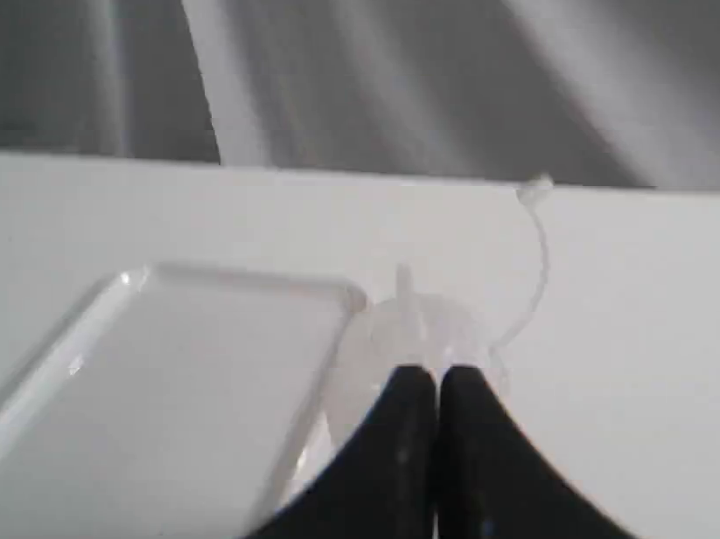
distance camera the tray @ (130,399) approximately 0.490 m
For this image, determine the depth of the spot at (622,10). approximately 0.983 m
how far away is the spot at (242,242) from the camera in this shot approximately 0.606 m
camera to the spot at (269,284) distance pls approximately 0.560 m
